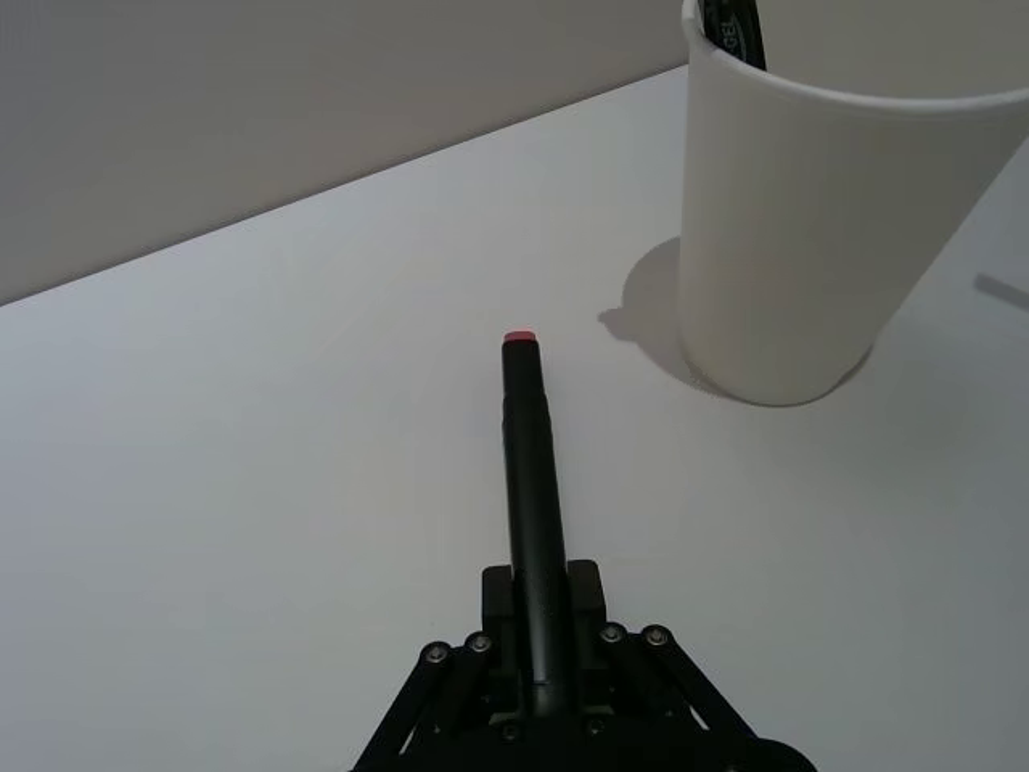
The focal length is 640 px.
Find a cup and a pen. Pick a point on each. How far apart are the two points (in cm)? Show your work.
Cup: pixel (804, 224), depth ≈ 15.1 cm
Pen: pixel (532, 481), depth ≈ 18.4 cm
Gap across the image ≈ 9.3 cm
Depth gap = 18.4 - 15.1 = 3.3 cm
Straight-line distance = sqrt(gap across the image^2 + depth gap^2) = sqrt(9.3^2 + 3.3^2) = 9.9 cm
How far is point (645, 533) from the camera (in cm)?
18.8
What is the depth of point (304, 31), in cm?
26.3
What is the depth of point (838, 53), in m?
0.184
